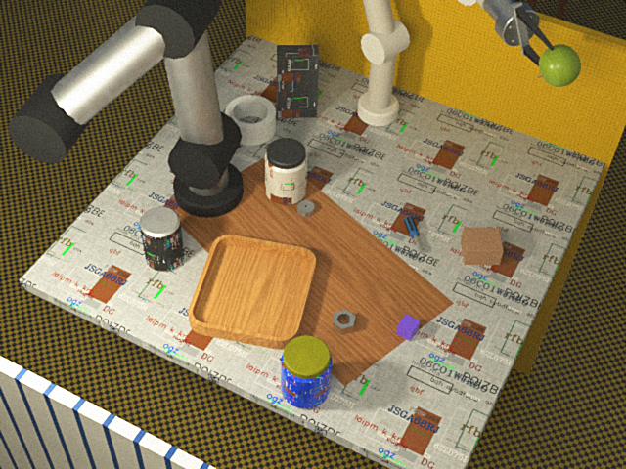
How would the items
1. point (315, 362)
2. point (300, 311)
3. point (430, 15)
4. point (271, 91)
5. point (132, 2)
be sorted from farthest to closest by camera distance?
point (132, 2), point (271, 91), point (430, 15), point (300, 311), point (315, 362)

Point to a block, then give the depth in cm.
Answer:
(408, 327), 167.0 cm

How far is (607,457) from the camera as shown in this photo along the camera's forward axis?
2484 mm

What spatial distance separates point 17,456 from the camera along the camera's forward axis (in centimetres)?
170.3

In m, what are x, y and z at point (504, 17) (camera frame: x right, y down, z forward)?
(0.344, -0.392, 1.677)

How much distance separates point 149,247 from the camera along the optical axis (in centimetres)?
172.3

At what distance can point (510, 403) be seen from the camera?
2.584 meters

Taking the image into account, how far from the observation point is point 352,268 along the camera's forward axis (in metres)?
1.792

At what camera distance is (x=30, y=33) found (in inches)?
140.83

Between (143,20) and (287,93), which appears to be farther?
(287,93)

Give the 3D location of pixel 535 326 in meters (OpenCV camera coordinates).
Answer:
(0.593, 0.246, 2.484)

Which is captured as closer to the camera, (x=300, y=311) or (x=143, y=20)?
(x=143, y=20)

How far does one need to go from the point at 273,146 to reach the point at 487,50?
1.652ft

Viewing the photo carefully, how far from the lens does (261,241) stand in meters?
1.791

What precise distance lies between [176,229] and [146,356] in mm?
1034

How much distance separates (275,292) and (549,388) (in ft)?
3.892

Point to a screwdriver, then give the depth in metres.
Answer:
(413,232), 1.833 metres

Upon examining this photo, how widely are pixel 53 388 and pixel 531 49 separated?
1.022m

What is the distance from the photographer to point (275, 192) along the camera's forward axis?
6.120 feet
